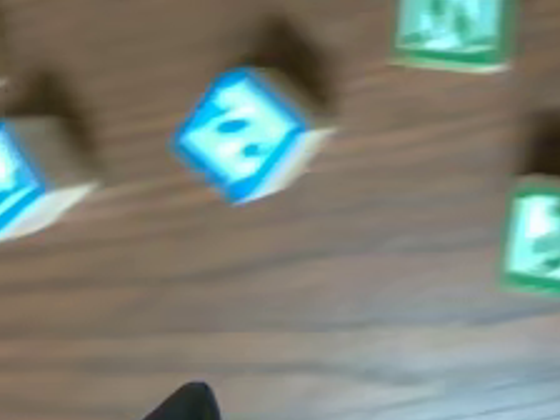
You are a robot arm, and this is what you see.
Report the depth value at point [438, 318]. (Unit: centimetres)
26.8

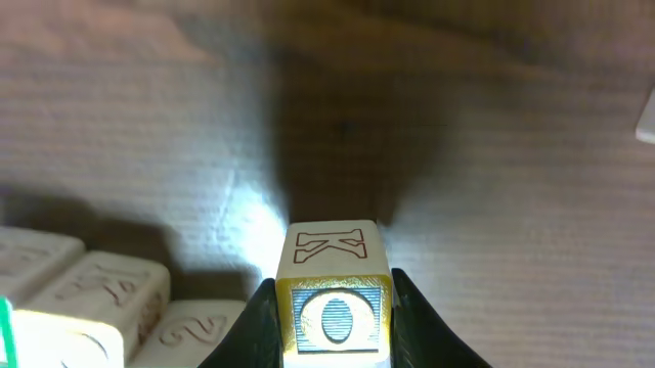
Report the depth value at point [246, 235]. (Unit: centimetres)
11.4

